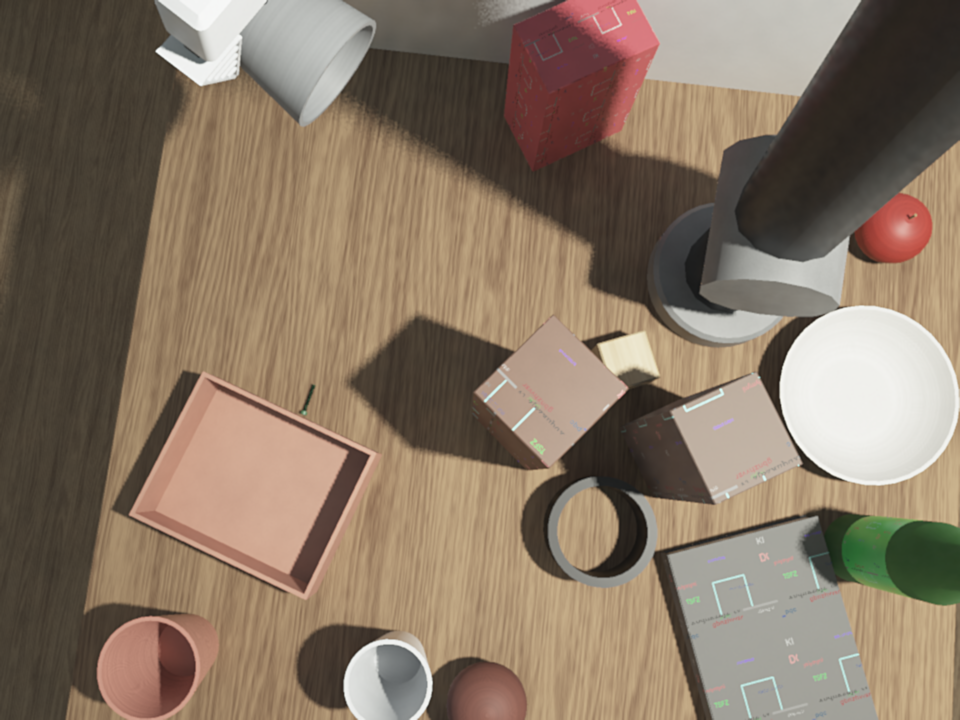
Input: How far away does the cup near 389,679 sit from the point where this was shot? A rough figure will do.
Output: Roughly 731 mm.
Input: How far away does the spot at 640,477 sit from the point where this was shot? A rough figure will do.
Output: Roughly 762 mm.
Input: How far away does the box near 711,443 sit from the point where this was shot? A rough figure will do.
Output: Roughly 571 mm.
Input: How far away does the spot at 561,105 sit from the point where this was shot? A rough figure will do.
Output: Roughly 670 mm.
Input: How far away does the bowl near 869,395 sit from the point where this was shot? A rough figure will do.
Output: Roughly 770 mm.
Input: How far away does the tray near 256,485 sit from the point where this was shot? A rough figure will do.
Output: Roughly 753 mm.
